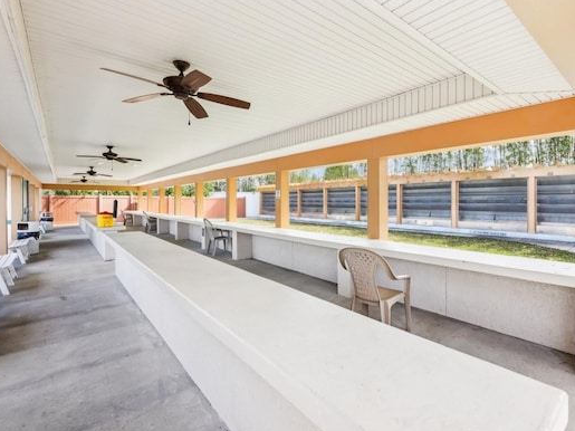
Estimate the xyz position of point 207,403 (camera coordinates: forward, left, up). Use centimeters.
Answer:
(207, 52, -123)

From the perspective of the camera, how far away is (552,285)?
2.72 m

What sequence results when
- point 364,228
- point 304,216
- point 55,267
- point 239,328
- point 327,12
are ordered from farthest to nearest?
point 304,216 > point 364,228 > point 55,267 > point 327,12 > point 239,328

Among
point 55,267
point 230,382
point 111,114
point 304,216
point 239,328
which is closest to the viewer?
point 239,328

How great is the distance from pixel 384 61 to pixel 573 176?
7.47 m

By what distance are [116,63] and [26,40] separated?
2.13 ft

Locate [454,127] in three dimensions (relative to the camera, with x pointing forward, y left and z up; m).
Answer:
(3.71, -2.16, 1.13)

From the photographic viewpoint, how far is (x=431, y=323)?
3.32 m

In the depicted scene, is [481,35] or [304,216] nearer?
[481,35]

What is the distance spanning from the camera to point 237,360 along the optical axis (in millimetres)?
1635

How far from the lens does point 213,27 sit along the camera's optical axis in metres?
2.37

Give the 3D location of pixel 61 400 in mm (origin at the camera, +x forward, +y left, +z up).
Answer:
(2217, 1518, -1251)

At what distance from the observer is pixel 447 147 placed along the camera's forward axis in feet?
12.6

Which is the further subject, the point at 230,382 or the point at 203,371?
the point at 203,371

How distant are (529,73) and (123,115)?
17.2 ft

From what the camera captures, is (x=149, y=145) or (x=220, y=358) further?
(x=149, y=145)

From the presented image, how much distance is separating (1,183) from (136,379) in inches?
256

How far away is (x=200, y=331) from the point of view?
214cm

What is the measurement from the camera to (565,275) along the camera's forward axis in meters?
2.22

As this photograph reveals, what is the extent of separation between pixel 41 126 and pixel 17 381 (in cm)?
363

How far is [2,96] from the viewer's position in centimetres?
316

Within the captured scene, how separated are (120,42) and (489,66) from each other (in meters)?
3.15

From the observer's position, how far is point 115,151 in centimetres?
815
